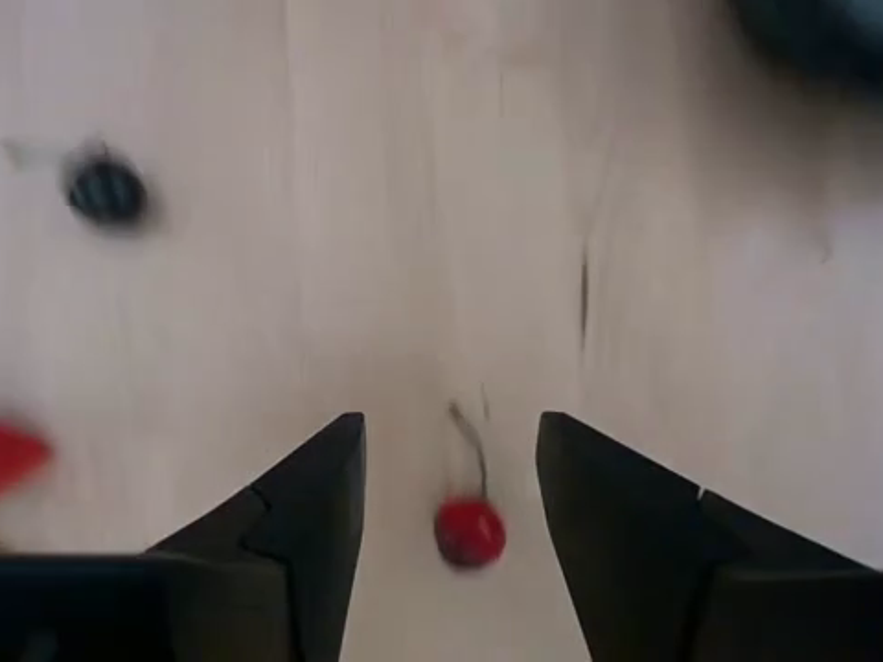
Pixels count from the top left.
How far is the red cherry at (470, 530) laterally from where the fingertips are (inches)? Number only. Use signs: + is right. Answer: +0.7
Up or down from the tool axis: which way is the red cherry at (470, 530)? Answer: down
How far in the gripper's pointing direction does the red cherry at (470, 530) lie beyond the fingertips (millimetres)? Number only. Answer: 69
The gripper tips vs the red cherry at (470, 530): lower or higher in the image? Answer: higher
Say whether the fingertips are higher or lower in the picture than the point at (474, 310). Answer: lower
